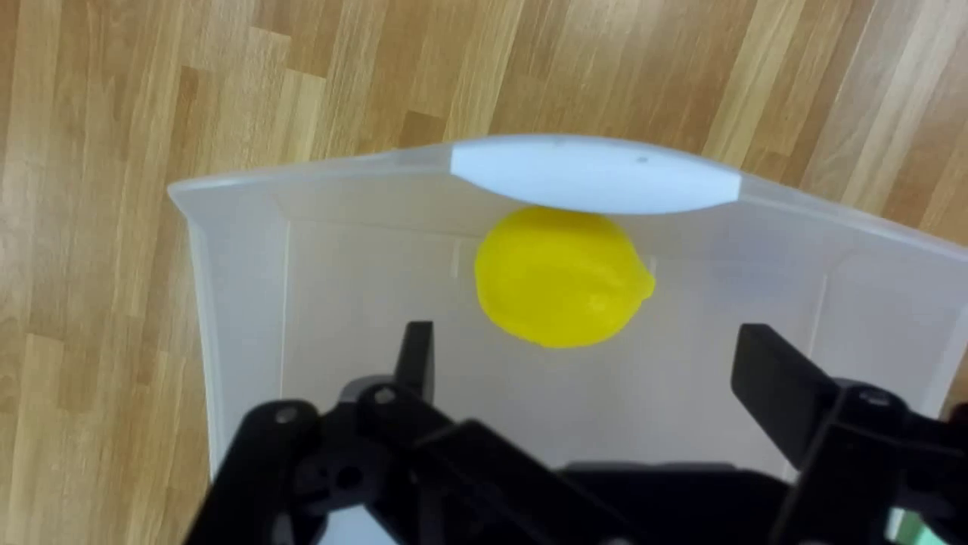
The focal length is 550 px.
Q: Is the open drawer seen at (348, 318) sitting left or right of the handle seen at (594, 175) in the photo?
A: Left
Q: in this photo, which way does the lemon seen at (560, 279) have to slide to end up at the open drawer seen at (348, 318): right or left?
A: Left
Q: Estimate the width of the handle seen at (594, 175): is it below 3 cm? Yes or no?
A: Yes
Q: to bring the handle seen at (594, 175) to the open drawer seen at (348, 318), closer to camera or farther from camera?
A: Farther
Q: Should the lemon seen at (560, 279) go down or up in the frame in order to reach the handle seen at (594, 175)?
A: Up
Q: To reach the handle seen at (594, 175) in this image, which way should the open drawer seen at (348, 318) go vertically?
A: Up
